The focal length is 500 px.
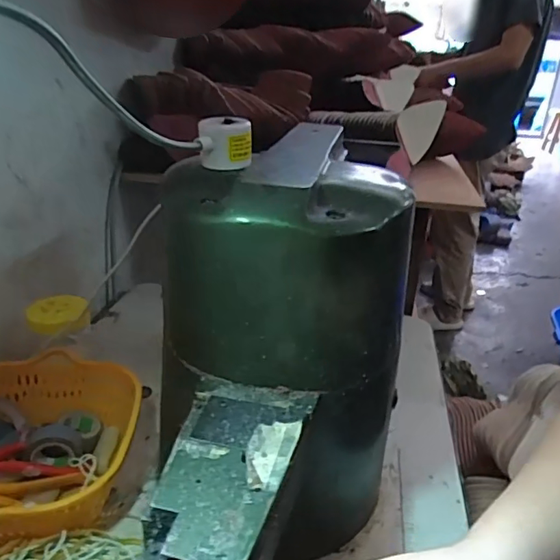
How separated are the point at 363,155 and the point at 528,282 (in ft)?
6.32

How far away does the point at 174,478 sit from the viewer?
29.5 cm

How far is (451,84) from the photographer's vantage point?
1511 millimetres

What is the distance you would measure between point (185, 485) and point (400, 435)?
36.7 cm

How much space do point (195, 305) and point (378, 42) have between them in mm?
846

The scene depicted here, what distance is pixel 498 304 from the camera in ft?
7.45

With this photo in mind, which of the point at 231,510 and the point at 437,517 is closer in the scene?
the point at 231,510

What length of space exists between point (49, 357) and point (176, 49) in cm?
67.0

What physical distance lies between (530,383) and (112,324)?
80.2 cm

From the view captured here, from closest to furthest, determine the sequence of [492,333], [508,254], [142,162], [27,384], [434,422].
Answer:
[27,384] → [434,422] → [142,162] → [492,333] → [508,254]

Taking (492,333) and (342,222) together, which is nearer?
(342,222)

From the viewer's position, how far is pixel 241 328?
0.36 m

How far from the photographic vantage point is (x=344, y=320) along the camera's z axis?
355 mm

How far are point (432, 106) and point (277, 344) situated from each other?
71.3cm

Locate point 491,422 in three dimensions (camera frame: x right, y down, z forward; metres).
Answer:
(0.421, 0.283, 1.001)

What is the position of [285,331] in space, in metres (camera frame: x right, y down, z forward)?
(0.004, 0.036, 0.353)

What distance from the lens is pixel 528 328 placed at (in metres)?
2.09

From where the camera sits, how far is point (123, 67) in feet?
3.00

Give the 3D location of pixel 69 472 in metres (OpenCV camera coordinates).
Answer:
(-0.206, 0.188, 0.492)

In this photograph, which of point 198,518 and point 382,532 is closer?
point 198,518

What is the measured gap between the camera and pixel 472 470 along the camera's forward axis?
3.219ft

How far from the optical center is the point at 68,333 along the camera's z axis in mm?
584

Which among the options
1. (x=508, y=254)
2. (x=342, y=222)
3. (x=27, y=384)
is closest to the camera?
(x=342, y=222)
